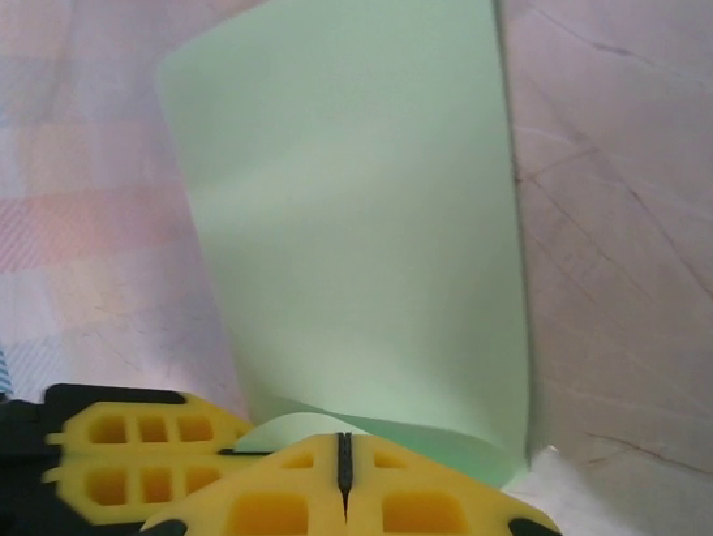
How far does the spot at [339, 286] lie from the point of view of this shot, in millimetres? 124
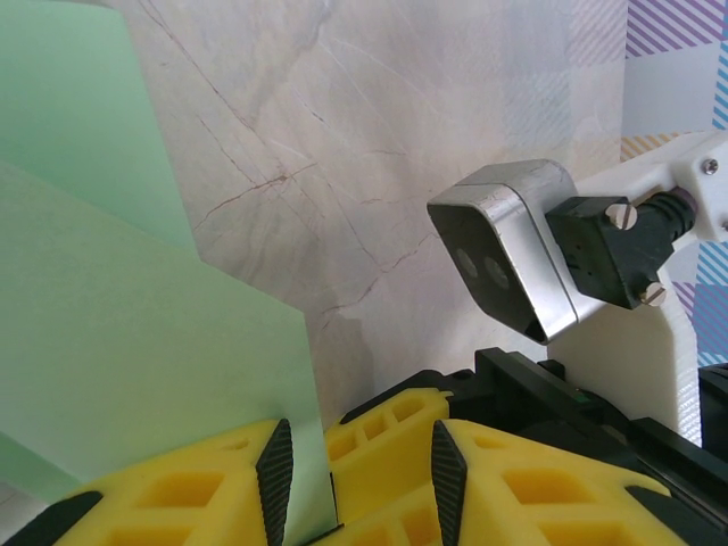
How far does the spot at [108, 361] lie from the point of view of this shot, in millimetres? 69
